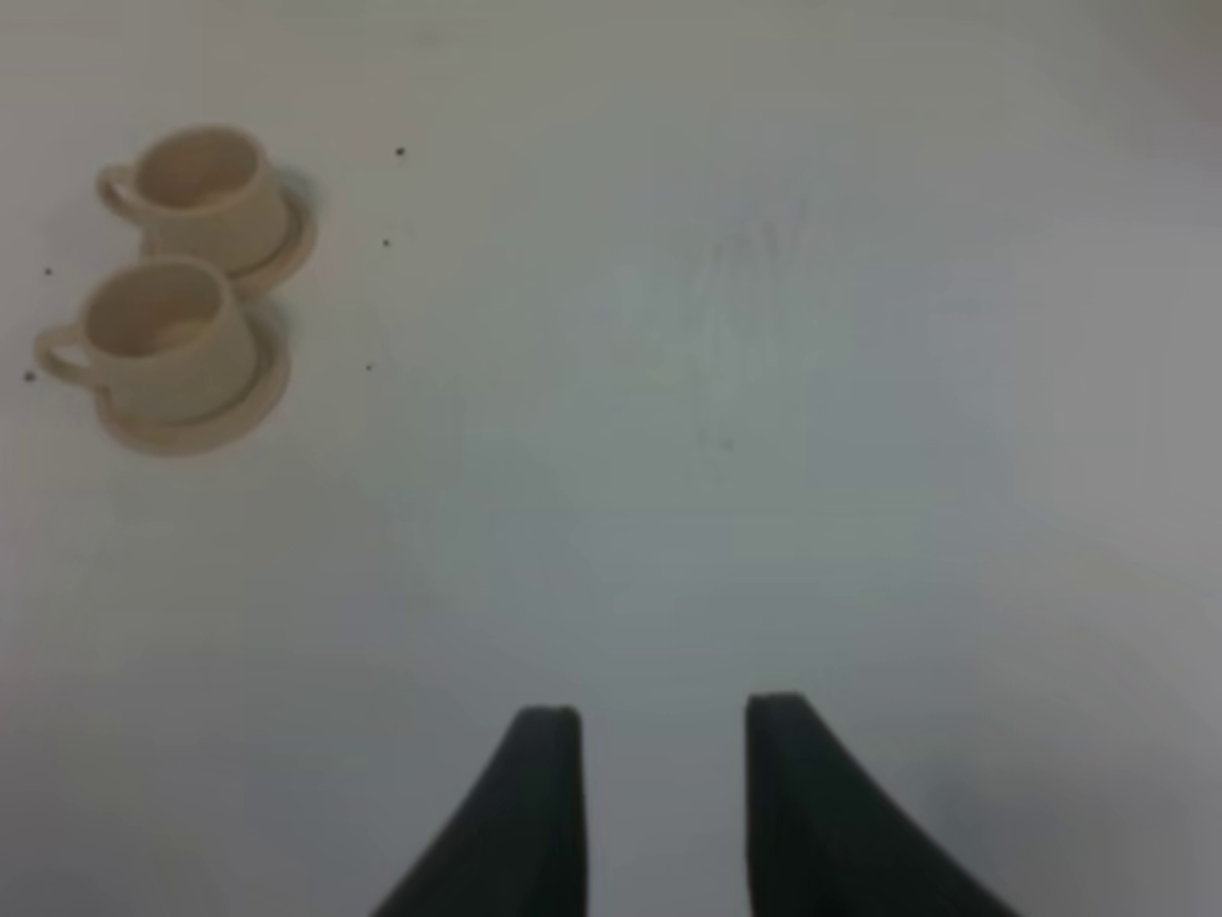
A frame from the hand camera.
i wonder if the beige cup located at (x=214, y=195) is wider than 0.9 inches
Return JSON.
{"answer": true}
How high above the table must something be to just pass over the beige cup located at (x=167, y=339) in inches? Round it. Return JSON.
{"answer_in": 2}
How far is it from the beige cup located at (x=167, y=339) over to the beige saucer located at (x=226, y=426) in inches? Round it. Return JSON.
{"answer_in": 2}
